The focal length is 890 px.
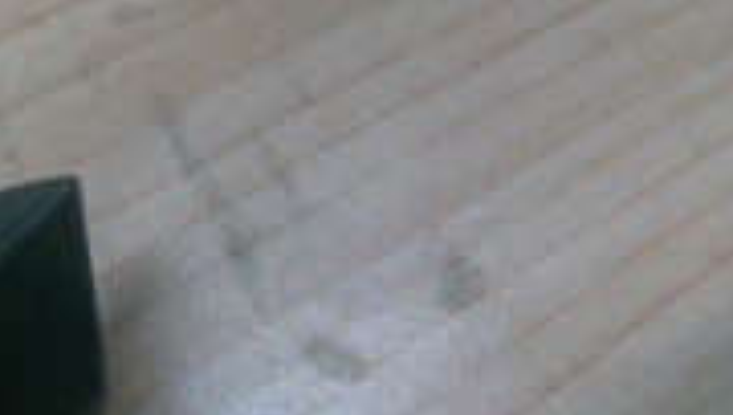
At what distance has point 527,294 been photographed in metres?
0.100

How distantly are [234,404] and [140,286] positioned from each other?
1.8 cm

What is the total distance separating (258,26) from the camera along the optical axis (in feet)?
0.381

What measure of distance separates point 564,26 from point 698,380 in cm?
4.8

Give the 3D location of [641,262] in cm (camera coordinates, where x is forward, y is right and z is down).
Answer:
(10.0, 3.2, 0.6)

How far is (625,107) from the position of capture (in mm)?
108

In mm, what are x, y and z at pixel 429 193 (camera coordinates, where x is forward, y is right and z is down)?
(106, 8, -2)

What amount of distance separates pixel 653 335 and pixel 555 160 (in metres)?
0.024

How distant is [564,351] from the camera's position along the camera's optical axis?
9.7cm

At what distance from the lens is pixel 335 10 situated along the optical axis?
0.383 ft

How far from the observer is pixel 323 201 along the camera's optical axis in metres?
0.106

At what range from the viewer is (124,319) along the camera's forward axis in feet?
0.335

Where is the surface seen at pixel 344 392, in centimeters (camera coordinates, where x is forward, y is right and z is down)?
(9.7, -0.2, 2.0)

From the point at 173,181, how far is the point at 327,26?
2.8 centimetres

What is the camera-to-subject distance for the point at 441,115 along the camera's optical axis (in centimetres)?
11.0

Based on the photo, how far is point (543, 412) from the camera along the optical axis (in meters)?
0.095

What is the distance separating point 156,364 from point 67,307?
0.018 m

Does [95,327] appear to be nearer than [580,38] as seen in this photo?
Yes

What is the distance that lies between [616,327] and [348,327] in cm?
3.0

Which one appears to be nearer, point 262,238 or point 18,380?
point 18,380

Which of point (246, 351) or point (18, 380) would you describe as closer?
point (18, 380)
